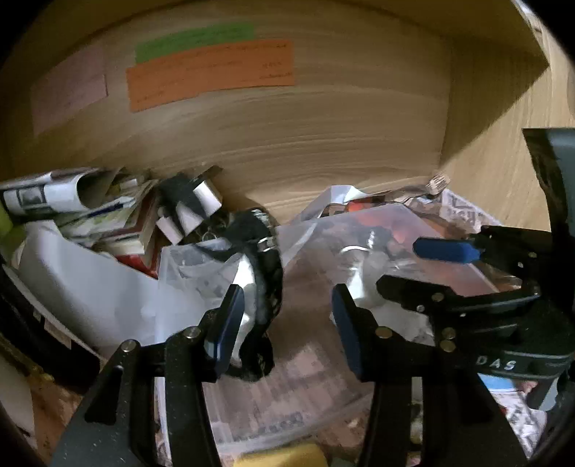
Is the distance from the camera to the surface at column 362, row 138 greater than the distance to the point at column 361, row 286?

Yep.

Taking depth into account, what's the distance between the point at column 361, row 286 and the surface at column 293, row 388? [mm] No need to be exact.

133mm.

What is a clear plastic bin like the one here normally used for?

It is normally used for storing and carrying things.

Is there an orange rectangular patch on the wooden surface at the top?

Yes, there is.

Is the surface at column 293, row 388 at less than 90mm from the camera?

Nope.

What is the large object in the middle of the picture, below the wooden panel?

A clear plastic bin

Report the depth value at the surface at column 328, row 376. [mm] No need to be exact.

158mm.

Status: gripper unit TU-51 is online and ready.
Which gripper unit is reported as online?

The unit reported as online is TU-51.

